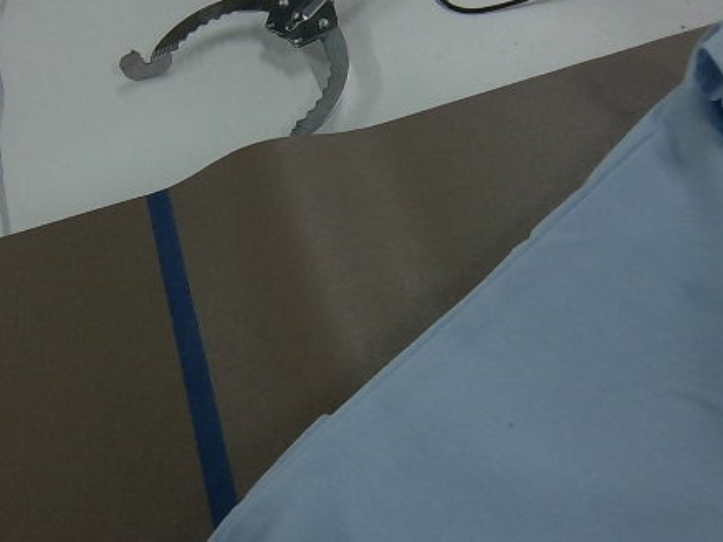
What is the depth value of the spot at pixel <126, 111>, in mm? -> ~503mm
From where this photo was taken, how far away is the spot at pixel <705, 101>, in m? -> ~0.319m
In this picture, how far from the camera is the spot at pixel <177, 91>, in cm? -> ~50.9cm
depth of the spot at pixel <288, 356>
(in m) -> ~0.290m
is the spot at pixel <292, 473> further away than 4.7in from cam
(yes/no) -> yes
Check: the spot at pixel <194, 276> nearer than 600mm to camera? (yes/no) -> yes
